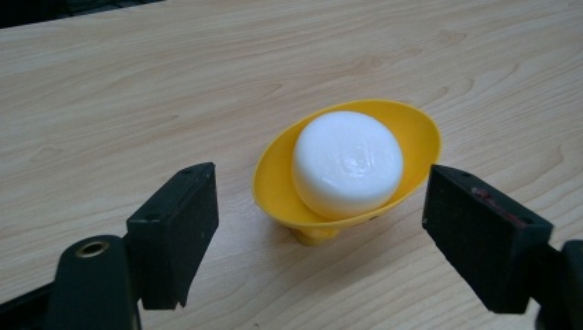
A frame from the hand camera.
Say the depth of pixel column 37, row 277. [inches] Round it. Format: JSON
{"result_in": 7}

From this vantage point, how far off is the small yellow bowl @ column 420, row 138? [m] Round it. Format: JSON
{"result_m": 0.20}

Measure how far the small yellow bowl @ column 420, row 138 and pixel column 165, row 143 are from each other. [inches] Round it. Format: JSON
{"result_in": 8}

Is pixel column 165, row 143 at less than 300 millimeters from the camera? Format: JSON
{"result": true}

